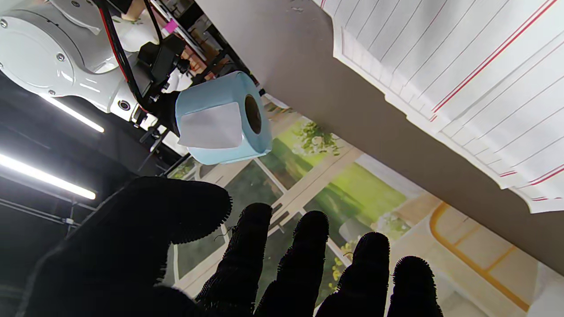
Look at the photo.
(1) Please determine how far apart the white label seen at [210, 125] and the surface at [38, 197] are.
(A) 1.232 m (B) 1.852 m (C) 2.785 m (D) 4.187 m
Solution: (C) 2.785 m
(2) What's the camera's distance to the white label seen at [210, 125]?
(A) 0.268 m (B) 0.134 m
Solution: (A) 0.268 m
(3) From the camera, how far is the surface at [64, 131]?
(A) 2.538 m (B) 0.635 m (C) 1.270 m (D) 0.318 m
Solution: (A) 2.538 m
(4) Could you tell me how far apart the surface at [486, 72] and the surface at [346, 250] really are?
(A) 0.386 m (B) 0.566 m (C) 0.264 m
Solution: (A) 0.386 m
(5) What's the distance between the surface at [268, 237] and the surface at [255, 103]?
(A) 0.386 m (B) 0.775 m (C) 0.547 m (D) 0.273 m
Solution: (A) 0.386 m
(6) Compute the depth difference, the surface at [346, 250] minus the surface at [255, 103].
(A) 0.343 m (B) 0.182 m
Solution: (B) 0.182 m
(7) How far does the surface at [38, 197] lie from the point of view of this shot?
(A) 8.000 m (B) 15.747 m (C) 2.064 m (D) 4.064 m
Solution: (C) 2.064 m
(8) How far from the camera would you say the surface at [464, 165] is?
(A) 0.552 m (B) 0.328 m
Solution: (B) 0.328 m
